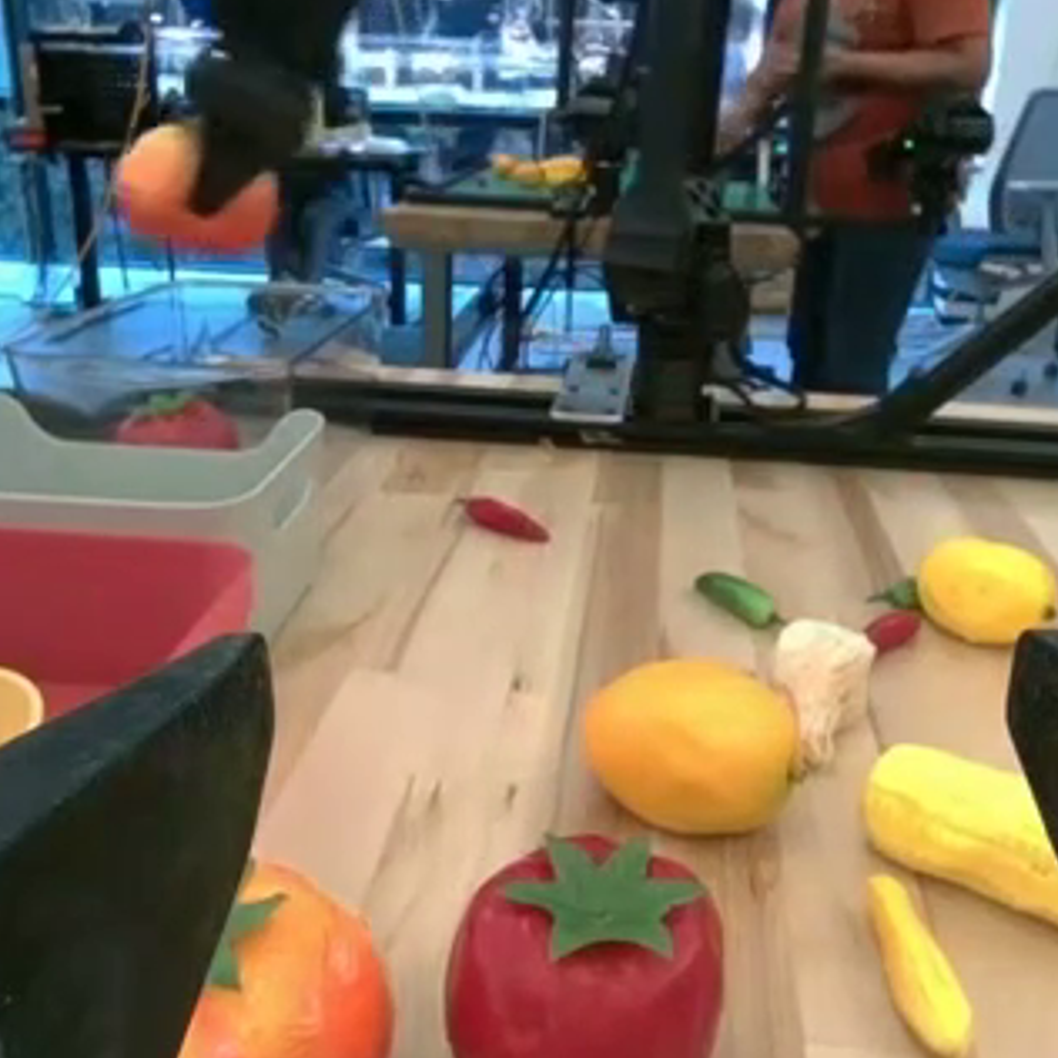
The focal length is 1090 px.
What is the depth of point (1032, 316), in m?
0.701
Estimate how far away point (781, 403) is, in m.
0.815
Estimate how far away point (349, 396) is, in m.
0.777
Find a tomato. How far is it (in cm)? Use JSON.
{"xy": [587, 952], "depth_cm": 23.7}
